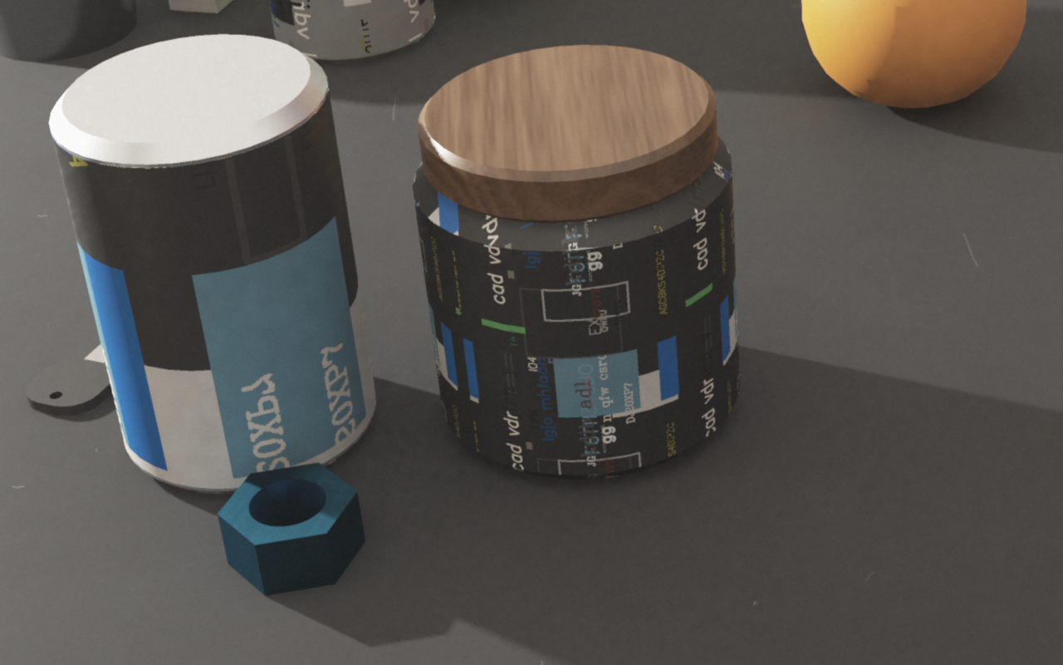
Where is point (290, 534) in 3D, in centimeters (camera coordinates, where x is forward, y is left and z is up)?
(51.7, 6.2, -5.2)

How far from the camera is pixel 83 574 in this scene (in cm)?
53.8

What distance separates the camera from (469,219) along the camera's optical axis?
0.52 m

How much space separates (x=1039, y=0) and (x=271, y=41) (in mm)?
372

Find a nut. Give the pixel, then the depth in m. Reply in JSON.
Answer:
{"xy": [291, 529], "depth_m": 0.519}

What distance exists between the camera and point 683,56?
0.78 m

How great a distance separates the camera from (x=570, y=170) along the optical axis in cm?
50.3

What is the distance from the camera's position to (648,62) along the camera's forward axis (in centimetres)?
55.3

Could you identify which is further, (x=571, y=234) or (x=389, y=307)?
(x=389, y=307)

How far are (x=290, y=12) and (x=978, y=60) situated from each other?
0.27 metres

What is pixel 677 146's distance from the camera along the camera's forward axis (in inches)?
20.14

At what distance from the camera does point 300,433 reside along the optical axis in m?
0.55

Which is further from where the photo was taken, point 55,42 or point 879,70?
point 55,42

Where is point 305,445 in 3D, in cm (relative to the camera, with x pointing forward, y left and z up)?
(55.7, 6.3, -3.1)

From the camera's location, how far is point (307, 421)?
0.55 meters

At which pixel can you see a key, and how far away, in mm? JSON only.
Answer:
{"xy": [71, 386], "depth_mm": 612}

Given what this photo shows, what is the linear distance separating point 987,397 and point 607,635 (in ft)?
0.47

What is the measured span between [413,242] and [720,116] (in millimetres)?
134

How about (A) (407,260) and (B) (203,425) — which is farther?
(A) (407,260)
